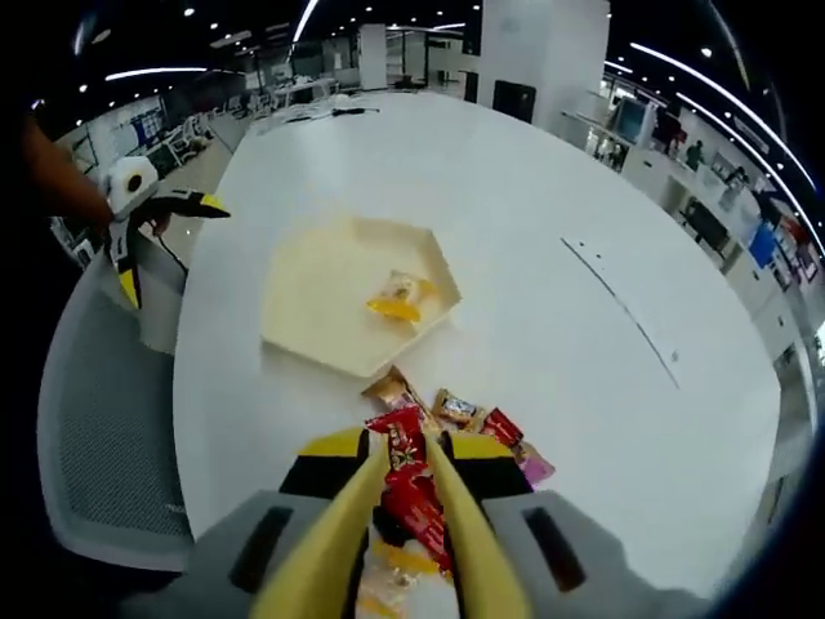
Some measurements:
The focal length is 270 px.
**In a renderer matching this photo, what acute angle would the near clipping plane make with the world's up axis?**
53 deg

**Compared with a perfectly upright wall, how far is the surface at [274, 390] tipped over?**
90 deg

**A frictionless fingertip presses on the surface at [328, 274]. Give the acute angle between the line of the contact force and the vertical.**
1 deg

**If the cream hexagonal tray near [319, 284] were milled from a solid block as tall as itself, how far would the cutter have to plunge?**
3 centimeters

